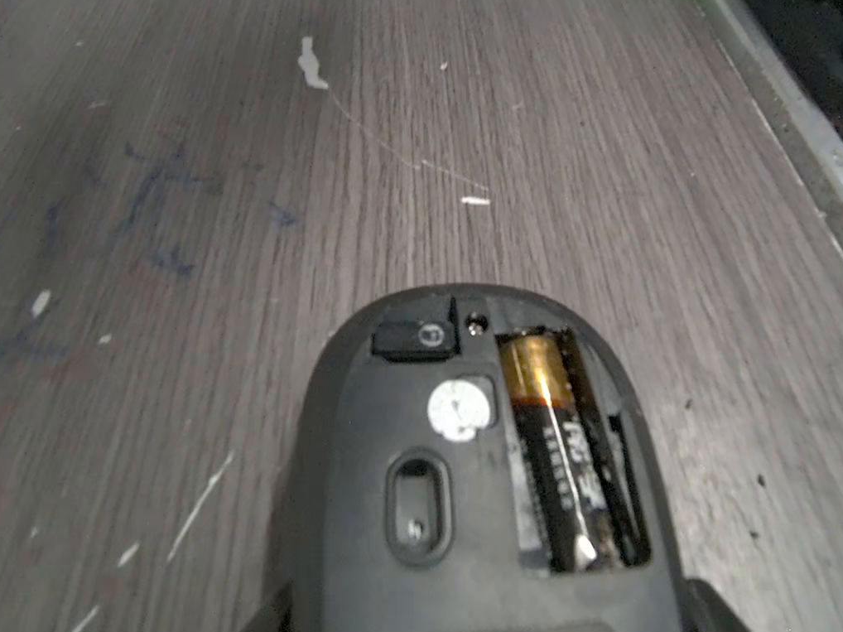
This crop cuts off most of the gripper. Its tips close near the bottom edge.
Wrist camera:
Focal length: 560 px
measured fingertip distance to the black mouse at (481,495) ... 28 mm.
